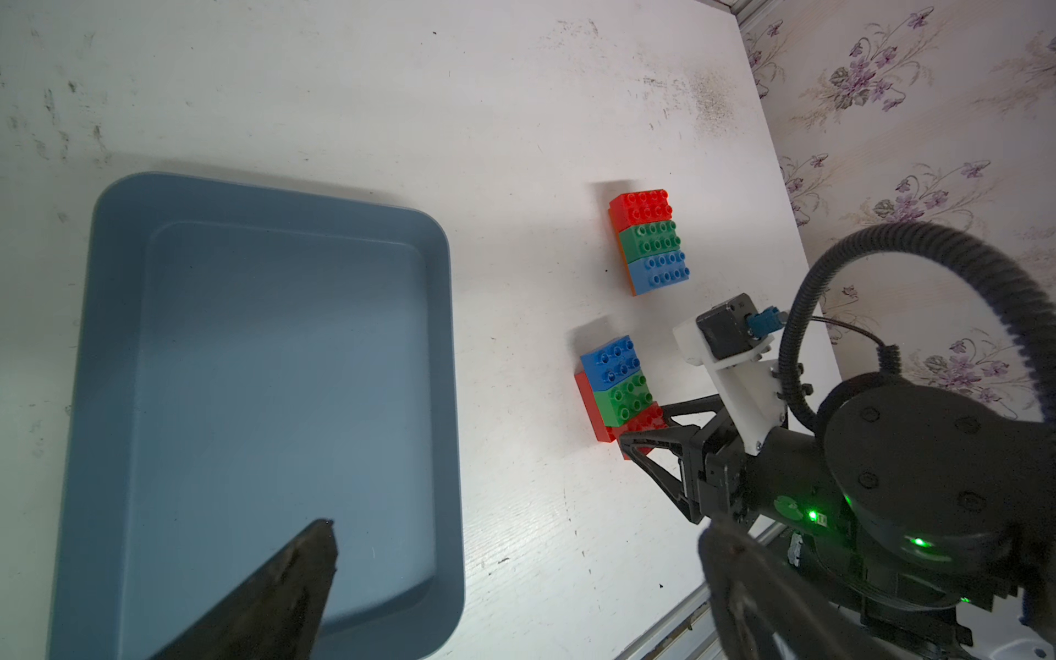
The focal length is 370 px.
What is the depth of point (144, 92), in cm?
23.7
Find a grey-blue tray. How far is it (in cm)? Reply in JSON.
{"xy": [265, 388], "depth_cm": 24.0}
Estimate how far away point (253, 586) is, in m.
0.07
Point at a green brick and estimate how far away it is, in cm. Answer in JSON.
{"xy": [625, 400], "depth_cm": 32.8}
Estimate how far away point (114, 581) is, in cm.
19.2
